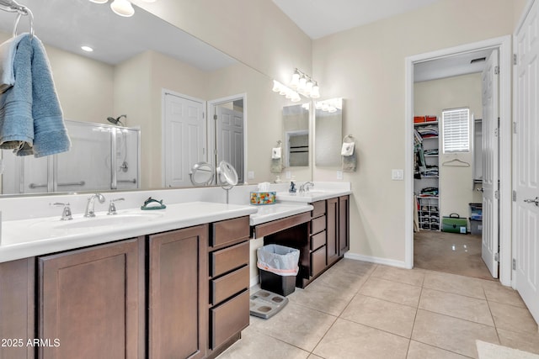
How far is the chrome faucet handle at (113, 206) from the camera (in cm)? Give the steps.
Edges: (118, 197), (109, 215)
Physical size ~ 10.4 cm
Apparent size = sqrt((118 - 109)**2 + (215 - 197)**2) = 20 px
Focal length ~ 270 px
Depth = focal length * physical size / apparent size = 270 * 10.4 / 20 = 140.4 cm
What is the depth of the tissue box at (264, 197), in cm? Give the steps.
Edges: (249, 198), (276, 198)
Physical size ~ 23.2 cm
Apparent size = 276 - 249 = 27 px
Depth = focal length * physical size / apparent size = 270 * 23.2 / 27 = 232.0 cm
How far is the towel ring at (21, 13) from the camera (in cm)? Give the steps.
Edges: (20, 4), (32, 35)
Physical size ~ 13.3 cm
Apparent size = sqrt((32 - 20)**2 + (35 - 4)**2) = 33 px
Depth = focal length * physical size / apparent size = 270 * 13.3 / 33 = 108.8 cm
